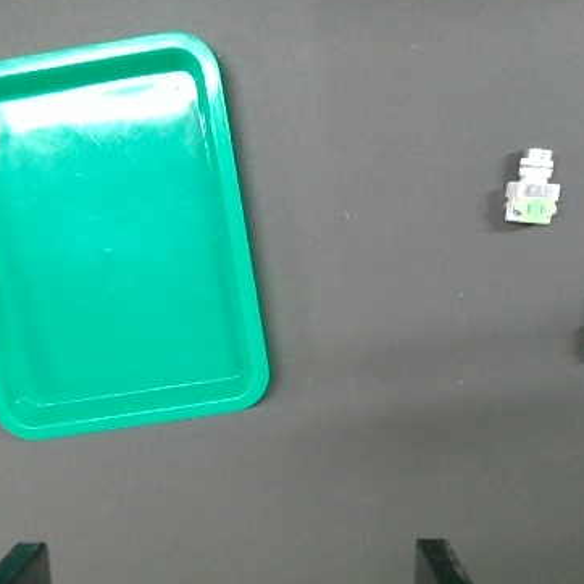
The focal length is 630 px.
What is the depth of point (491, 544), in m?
0.655
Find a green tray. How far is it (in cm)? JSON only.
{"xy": [81, 170], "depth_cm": 55.8}
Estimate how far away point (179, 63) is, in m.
0.524
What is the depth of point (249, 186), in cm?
56.2
